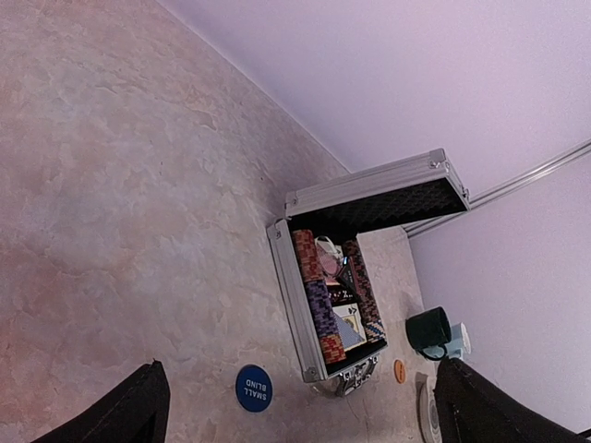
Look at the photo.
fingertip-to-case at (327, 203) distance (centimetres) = 29.5
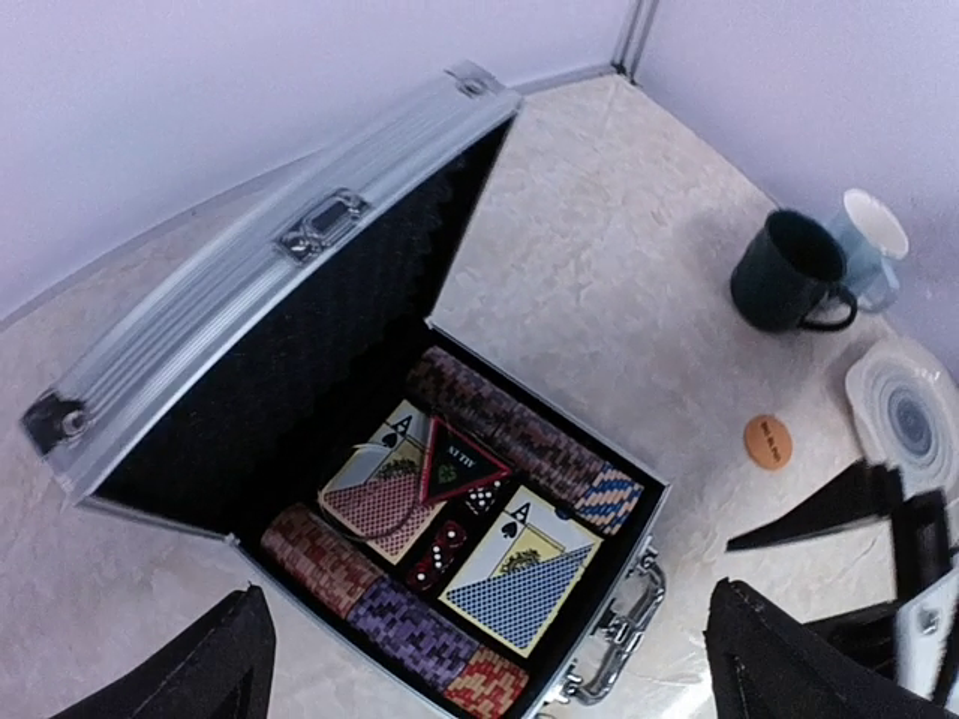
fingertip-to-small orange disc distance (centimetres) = 37.9
